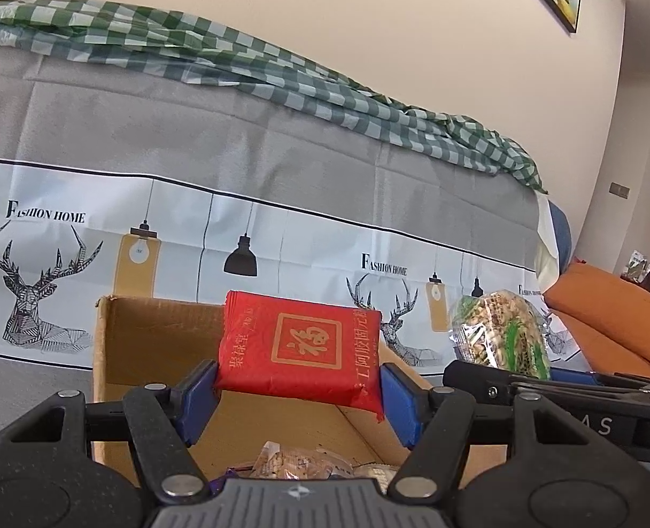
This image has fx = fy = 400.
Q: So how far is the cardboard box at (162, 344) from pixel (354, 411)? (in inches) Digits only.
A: 9
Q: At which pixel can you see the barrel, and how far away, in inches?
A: not in frame
